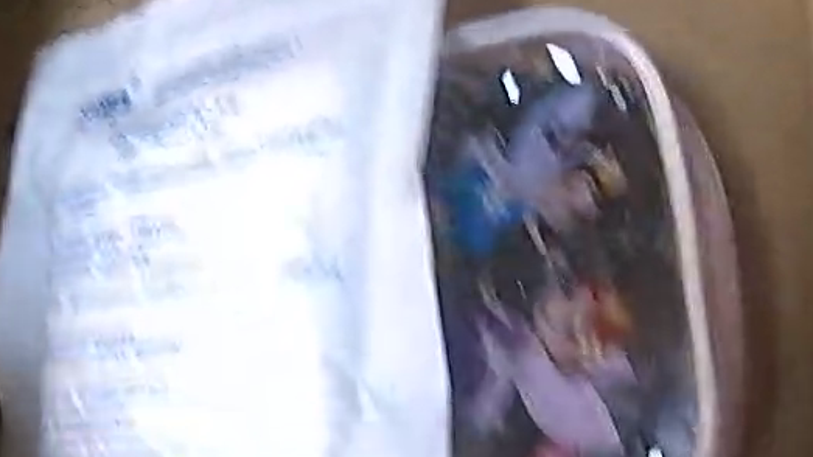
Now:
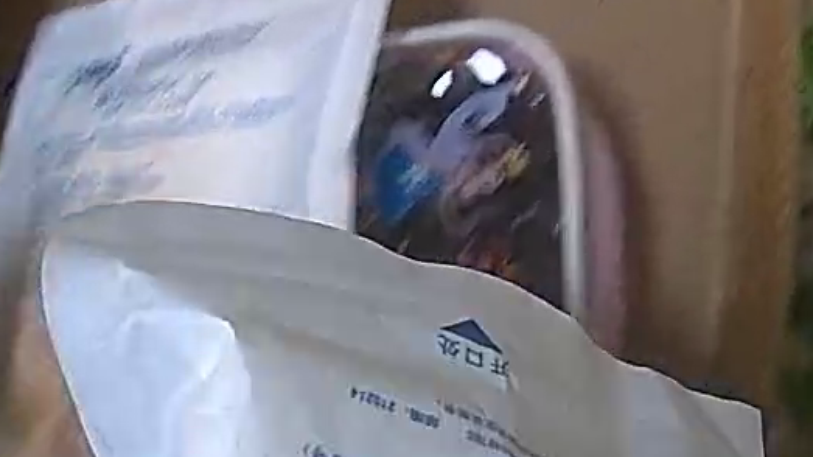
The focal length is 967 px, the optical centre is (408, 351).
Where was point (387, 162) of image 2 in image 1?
[461, 182]
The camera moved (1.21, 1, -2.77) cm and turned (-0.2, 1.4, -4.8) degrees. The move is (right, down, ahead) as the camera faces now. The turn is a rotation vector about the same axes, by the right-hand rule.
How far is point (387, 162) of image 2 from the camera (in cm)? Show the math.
Match in image 1: (461, 182)
Lens distortion: small
With the camera's turn undone = (461, 182) rotated by (0.2, -1.4, 4.8) degrees = (451, 183)
Disparity in x = 451 - 387 = 64 px
Pixels from centre = 451 - 408 = 43 px
Depth = (focal length * move right - pixels from centre * move ahead) / disparity = (967 * 1.21 - 43 * (-2.77)) / 64 = (1170.07 - (-119.11)) / 64 = 1289.18 / 64 = 20.1 cm
